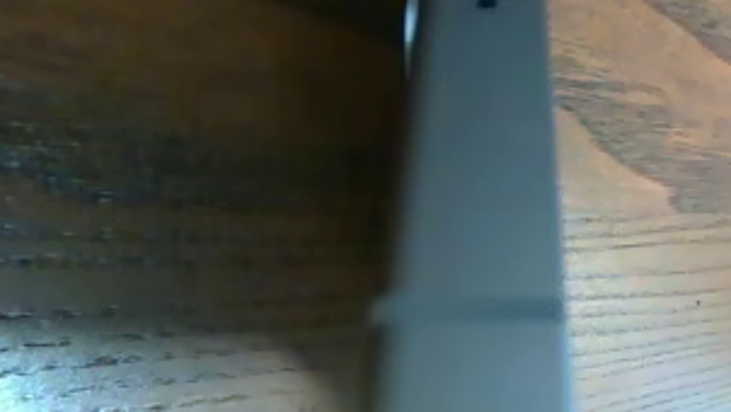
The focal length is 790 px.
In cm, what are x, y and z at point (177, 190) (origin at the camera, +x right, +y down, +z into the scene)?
(-1.5, -0.1, 6.8)

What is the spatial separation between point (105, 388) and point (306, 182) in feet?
0.09

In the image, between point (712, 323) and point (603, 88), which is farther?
point (712, 323)

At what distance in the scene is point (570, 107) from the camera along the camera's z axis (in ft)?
0.28

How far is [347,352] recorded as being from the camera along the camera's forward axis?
95mm

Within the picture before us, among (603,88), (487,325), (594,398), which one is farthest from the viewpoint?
(594,398)

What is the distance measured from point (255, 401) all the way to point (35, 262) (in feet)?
0.11

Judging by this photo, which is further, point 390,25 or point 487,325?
point 390,25

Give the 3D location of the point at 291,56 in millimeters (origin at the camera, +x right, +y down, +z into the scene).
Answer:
(-6, -12, 65)

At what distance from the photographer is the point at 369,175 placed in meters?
0.08

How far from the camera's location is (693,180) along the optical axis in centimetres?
11.1

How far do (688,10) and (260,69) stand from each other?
5.1cm

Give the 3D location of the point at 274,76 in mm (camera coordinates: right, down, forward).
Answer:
(-7, -11, 66)

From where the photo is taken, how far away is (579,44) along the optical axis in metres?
0.08

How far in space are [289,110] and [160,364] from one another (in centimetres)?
3.0

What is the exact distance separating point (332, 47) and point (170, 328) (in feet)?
0.10

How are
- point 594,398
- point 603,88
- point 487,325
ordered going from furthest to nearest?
point 594,398
point 603,88
point 487,325

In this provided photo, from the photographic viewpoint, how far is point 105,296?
7.2cm

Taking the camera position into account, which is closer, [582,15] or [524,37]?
[524,37]

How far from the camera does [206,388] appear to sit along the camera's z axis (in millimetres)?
86

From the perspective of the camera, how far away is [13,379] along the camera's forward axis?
0.07m

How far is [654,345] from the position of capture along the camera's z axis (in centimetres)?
14.1
